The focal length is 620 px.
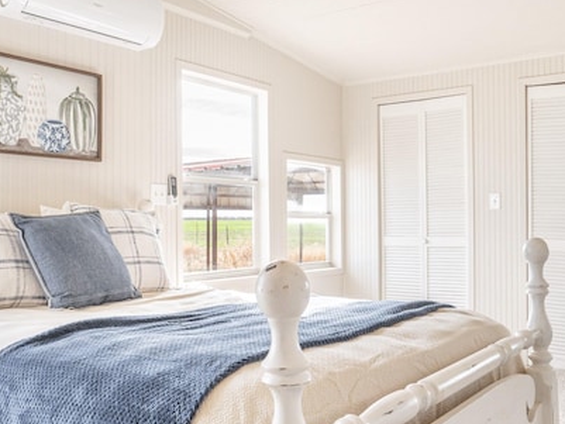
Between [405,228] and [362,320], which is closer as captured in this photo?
[362,320]

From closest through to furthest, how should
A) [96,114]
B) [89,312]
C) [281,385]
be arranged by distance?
[281,385]
[89,312]
[96,114]

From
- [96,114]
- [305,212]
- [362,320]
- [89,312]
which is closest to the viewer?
[362,320]

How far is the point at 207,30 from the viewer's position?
3.73 metres

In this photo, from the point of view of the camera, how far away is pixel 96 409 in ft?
3.90

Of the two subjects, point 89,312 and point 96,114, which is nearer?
point 89,312

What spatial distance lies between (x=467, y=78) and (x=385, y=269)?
1.55 metres

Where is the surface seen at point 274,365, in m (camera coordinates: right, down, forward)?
(-0.01, 0.23, 0.92)

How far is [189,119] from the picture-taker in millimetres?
3716

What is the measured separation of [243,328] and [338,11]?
260 centimetres

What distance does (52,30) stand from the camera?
2.94 m

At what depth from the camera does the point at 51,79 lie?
2907 mm

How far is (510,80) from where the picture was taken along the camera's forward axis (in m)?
4.26

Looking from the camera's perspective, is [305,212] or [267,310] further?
[305,212]

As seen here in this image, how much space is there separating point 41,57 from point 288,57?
1.95 meters

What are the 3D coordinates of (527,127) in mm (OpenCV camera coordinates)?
(1673, -576, 4208)

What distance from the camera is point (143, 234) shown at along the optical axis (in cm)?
275

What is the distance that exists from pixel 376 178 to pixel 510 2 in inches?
67.6

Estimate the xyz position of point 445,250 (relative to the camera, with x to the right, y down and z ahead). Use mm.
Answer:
(1197, 279, 4511)

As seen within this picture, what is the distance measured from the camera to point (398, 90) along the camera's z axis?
4710 millimetres

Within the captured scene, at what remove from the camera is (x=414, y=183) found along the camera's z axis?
183 inches

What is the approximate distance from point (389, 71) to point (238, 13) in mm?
1376

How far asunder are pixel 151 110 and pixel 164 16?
51 cm
